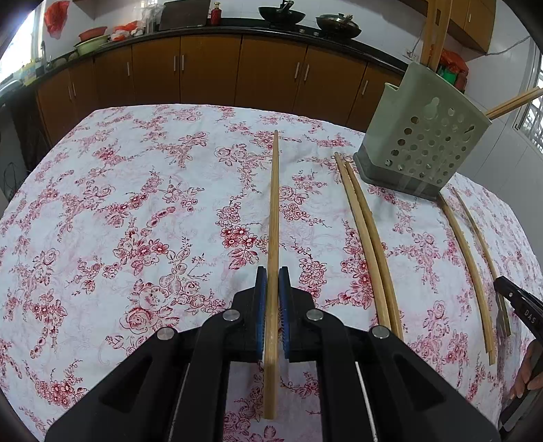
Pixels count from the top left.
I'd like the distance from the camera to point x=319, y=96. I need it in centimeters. 115.8 centimeters
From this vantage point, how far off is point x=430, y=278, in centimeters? 15.0 centimeters
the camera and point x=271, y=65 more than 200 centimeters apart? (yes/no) no
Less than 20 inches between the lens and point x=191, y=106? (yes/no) yes
